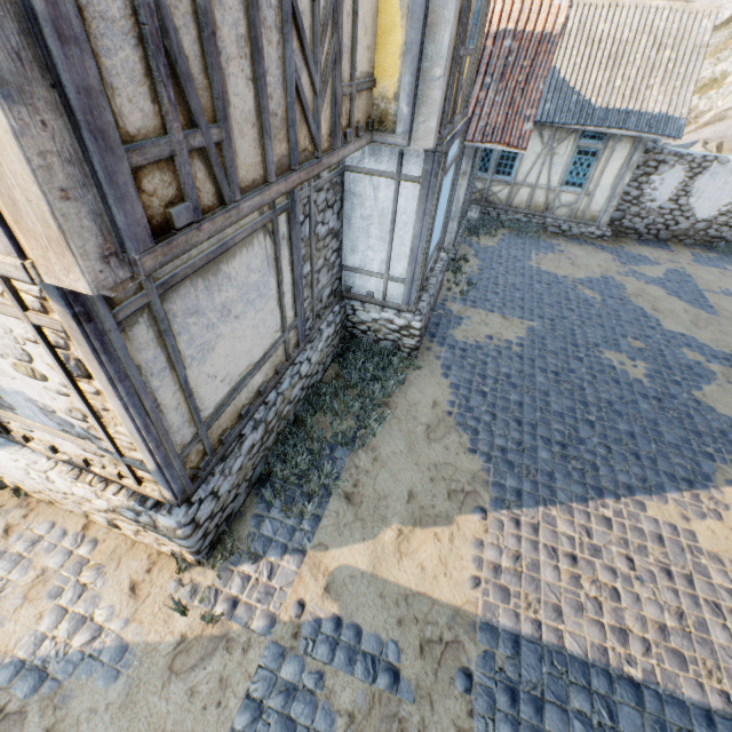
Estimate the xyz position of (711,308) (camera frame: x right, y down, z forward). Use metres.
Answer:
(9.92, -1.66, 10.49)

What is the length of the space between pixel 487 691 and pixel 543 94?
1542 cm

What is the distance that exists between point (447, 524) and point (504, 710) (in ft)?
6.47

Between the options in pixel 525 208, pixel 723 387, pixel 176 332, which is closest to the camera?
pixel 176 332

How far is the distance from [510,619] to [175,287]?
5.23 metres

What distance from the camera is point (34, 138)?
151cm

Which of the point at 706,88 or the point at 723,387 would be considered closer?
the point at 723,387

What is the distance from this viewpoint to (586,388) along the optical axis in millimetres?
7605

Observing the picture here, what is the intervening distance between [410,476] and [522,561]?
6.14ft

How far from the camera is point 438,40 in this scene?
14.3ft

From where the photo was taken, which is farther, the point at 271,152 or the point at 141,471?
the point at 141,471

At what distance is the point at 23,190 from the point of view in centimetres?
162

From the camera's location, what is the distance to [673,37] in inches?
440

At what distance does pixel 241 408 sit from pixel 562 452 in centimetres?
535

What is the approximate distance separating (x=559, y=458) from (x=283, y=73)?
649 cm

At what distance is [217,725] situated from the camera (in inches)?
142

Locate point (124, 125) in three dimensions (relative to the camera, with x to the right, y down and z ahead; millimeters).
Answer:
(-1192, -1187, 1804)

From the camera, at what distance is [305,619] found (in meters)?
4.30

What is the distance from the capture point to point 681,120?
11.2 metres

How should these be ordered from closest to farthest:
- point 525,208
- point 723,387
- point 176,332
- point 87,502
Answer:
1. point 176,332
2. point 87,502
3. point 723,387
4. point 525,208

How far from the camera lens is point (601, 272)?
38.4 ft

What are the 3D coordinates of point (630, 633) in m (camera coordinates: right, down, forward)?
(3.20, 3.23, 4.42)
